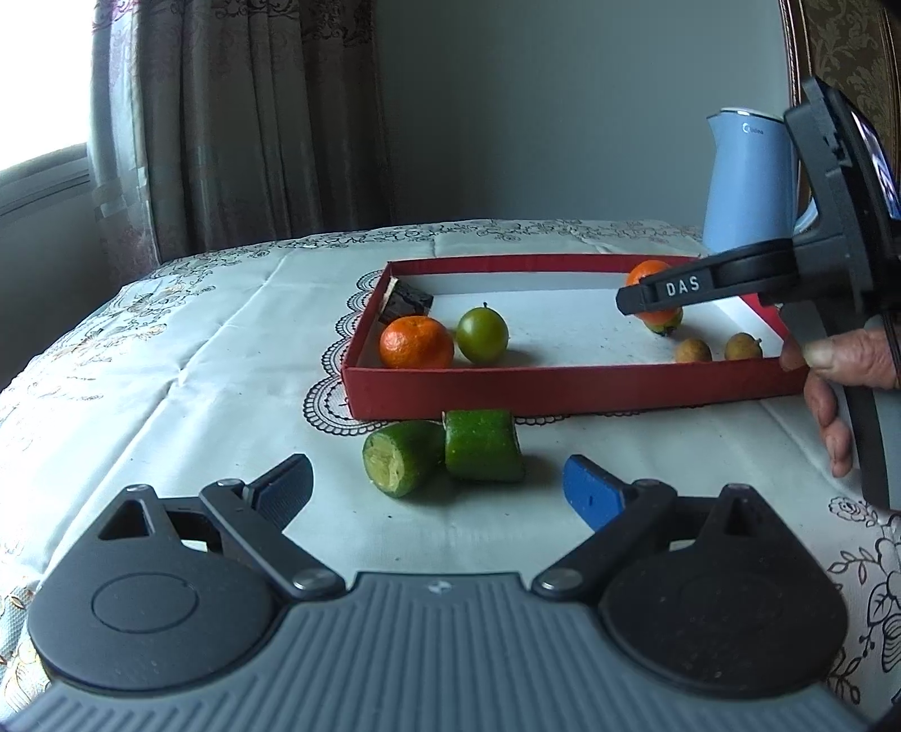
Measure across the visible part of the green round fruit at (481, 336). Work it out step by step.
True span: about 3.4 cm
Opposite edges: (460, 350), (505, 322)
Span in the image = sqrt((505 - 460)^2 + (350 - 322)^2) = 53 px
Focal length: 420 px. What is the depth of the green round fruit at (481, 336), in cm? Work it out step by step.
Distance = focal length * true span / span in the image = 420 * 3.4 / 53 = 26.9 cm
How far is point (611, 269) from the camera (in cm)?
36.6
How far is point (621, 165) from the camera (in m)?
1.044
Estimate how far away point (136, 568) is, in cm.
5.3
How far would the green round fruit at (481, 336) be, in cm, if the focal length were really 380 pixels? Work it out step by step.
Distance = focal length * true span / span in the image = 380 * 3.4 / 53 = 24.4 cm
